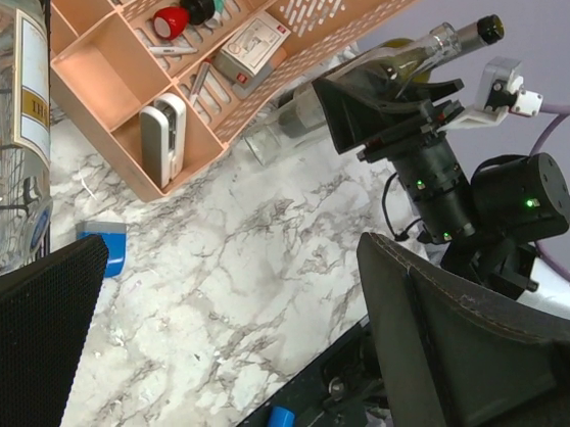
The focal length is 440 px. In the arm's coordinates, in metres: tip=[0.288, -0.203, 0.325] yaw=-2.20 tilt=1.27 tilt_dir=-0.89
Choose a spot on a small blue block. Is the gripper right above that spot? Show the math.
Small blue block: pixel (116, 238)
Going straight down, the gripper lands at: (12, 293)
Offset right in the image ~ 0.079 m
Offset up in the image ~ 0.054 m
Image right, in the arm's axes = (cos(yaw), sin(yaw)) = (cos(-2.20), sin(-2.20)) = (-0.589, -0.808)
Image up, in the arm's axes = (-sin(yaw), cos(yaw)) = (0.808, -0.589)
Move = offset right * image right + offset up * image up = 0.079 * (-0.589, -0.808) + 0.054 * (0.808, -0.589) = (-0.003, -0.096) m
New position = tip + move = (0.288, -0.203) + (-0.003, -0.096) = (0.285, -0.299) m
Length of the move = sqrt((-0.003)**2 + (-0.096)**2) = 0.096 m
Lined up (within 0.02 m)? 0.096 >= 0.02, so no
